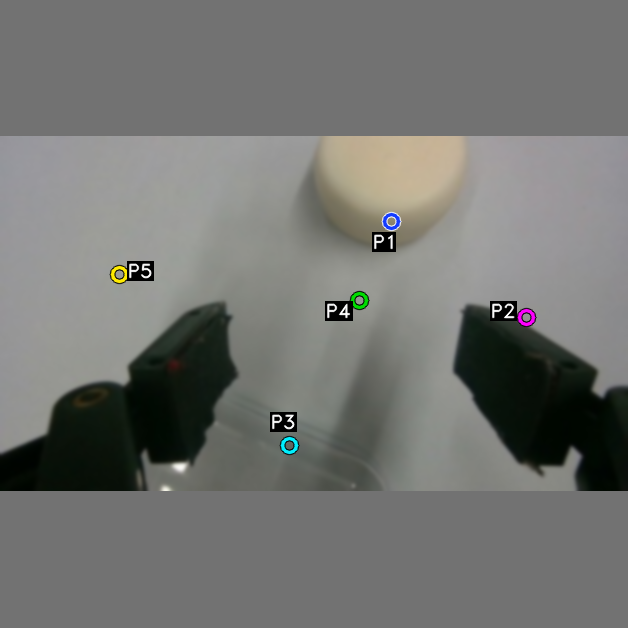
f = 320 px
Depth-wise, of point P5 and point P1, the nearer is point P1.
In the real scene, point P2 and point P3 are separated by 12.8 cm, point to point.
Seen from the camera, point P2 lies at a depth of 15.1 cm.
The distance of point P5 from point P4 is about 13.6 cm.
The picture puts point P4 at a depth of 16.2 cm.
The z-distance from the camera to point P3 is 15.4 cm.
